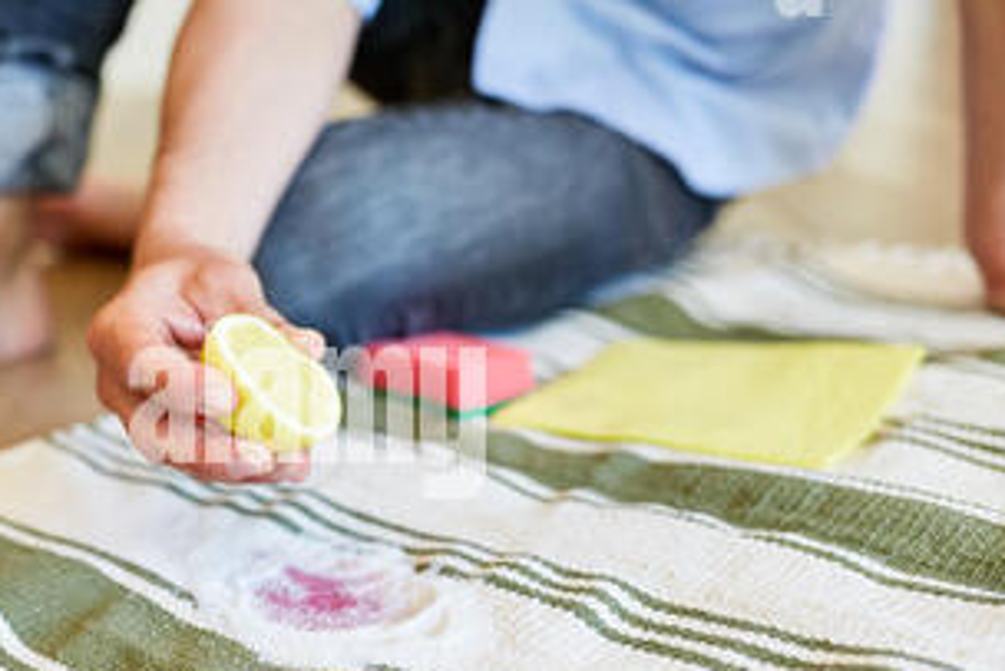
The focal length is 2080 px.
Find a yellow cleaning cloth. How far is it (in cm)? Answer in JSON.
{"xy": [725, 398], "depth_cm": 97.6}
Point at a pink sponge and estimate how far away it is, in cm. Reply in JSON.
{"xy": [447, 371], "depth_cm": 101.9}
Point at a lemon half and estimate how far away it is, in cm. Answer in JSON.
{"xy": [272, 385], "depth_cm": 77.8}
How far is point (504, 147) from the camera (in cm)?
109.1
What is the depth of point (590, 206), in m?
1.119
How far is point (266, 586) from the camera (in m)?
0.831
